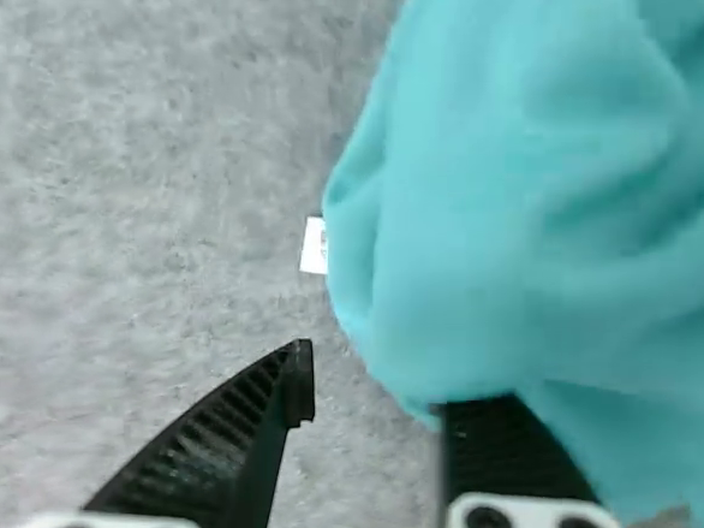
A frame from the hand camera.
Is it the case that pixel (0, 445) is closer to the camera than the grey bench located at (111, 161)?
No
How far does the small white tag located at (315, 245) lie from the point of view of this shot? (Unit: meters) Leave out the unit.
0.148
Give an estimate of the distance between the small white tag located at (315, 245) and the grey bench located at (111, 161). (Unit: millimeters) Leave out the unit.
57
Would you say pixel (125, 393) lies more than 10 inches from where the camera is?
No
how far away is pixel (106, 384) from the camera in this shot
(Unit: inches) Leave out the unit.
6.4
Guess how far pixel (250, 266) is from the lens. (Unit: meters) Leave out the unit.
0.150
